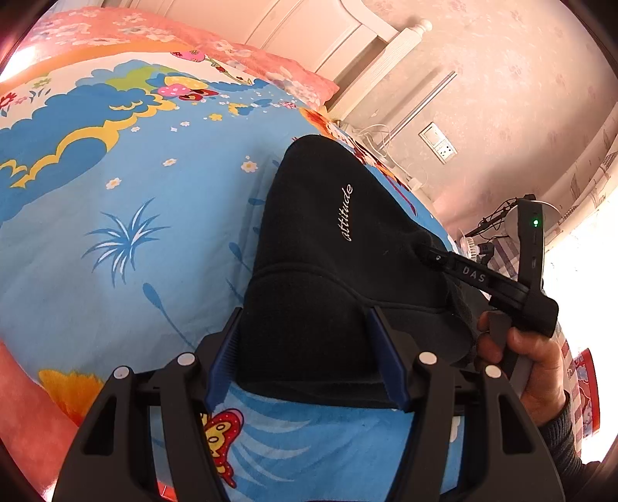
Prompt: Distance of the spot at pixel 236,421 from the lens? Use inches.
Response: 3

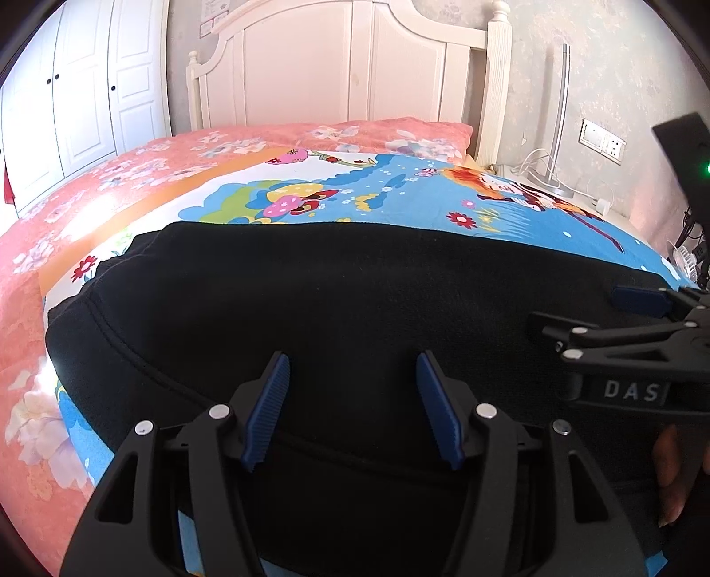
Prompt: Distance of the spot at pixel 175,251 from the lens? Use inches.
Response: 6

